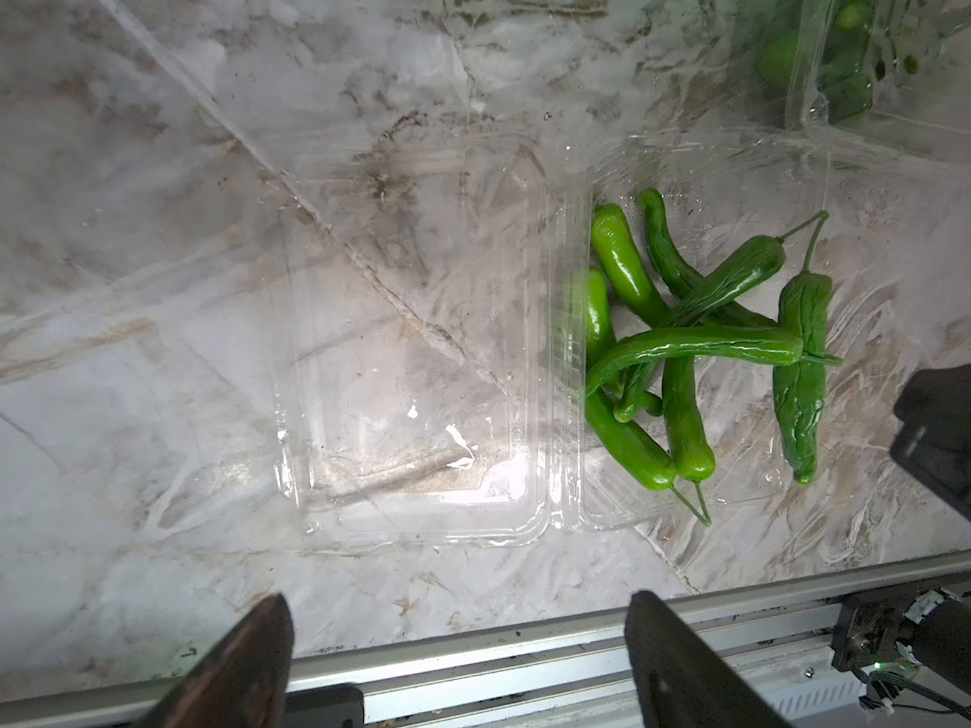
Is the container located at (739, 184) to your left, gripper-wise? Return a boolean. False
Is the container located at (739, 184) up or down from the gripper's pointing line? up
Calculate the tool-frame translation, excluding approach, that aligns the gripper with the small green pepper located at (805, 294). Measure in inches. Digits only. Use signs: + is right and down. 5.9, -1.3
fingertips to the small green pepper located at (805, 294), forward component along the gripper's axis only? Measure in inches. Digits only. 4.6
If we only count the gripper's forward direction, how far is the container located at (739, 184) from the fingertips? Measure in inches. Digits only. 8.3
